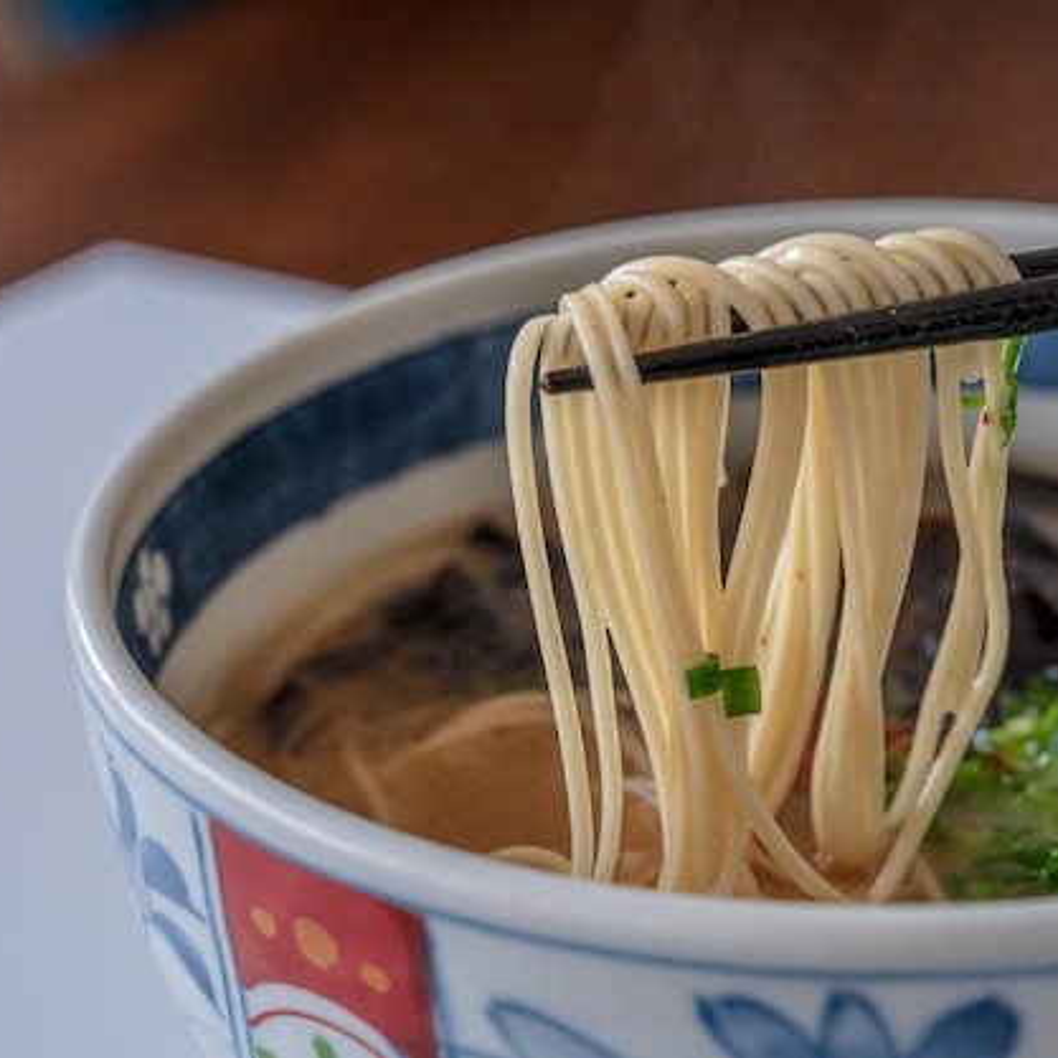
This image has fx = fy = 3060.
The noodle @ column 772, row 569 has a depth from the camera of 36 centimetres.
The range from the camera to the spot at pixel column 896, row 534 is 36 centimetres.
The depth of the spot at pixel column 320, row 409 is 43 centimetres.
In the real scene, the noodle @ column 772, row 569 and the spot at pixel column 361, row 353 are separated by 10 centimetres, point to point.
